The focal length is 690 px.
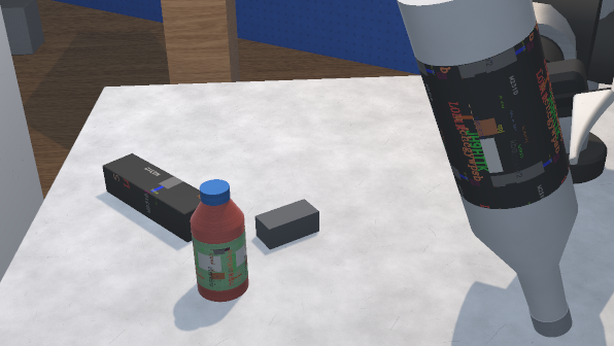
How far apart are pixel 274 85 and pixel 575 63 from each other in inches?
29.85

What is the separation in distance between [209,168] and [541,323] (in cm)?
55.3

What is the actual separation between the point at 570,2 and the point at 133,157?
58.0 cm

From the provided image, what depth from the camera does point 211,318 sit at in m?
0.703

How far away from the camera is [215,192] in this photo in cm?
67.8

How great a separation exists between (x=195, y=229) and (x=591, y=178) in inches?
21.55

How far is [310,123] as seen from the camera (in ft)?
3.605

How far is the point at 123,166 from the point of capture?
2.946 ft

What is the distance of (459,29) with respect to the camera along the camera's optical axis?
0.385 m

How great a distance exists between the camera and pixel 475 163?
440 millimetres

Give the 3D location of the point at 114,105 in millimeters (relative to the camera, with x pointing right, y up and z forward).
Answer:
(-330, 116, 1170)

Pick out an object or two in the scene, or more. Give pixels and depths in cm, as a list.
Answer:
- block [286,223]: 80.1 cm
- bottle [219,244]: 68.9 cm
- box [152,193]: 83.8 cm

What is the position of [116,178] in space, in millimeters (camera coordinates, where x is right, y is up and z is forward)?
(-246, -7, 885)

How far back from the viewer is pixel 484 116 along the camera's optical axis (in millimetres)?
415

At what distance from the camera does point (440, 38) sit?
0.393 meters
